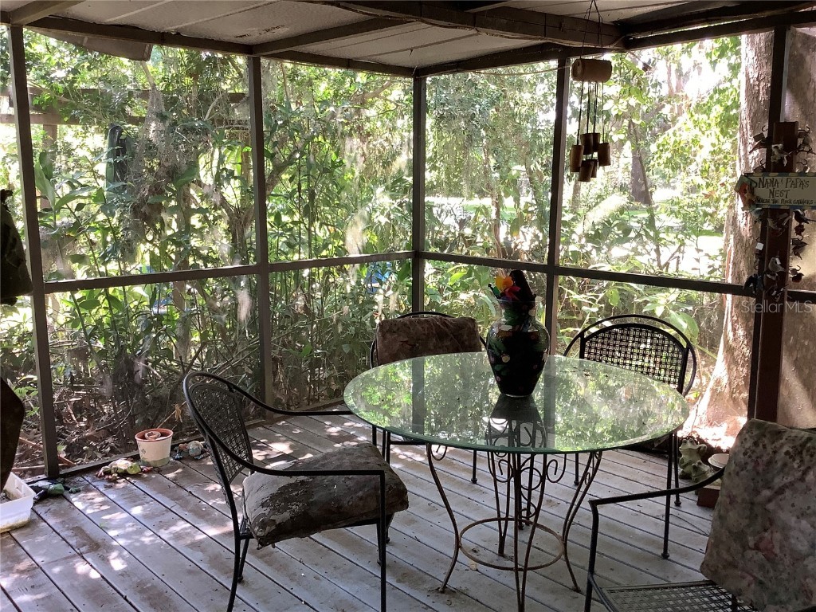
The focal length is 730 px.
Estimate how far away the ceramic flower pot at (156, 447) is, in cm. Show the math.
Edge pixels: (154, 428), (154, 467)
True size ≈ 19.8 cm
Size in the image = 467 - 428 = 39 px
Distance = focal length · true size / size in the image = 730 · 19.8 / 39 = 370.6 cm
